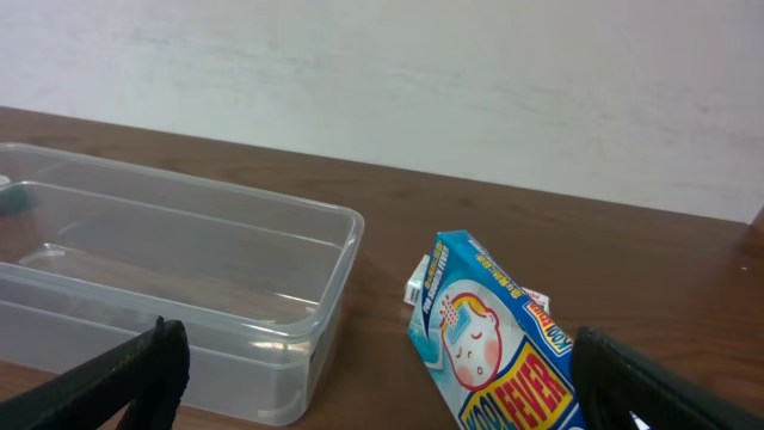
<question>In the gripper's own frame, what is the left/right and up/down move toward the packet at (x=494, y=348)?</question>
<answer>You'd move 67 millimeters right and 92 millimeters down.</answer>
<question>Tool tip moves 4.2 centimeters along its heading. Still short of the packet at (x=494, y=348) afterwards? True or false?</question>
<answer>true</answer>
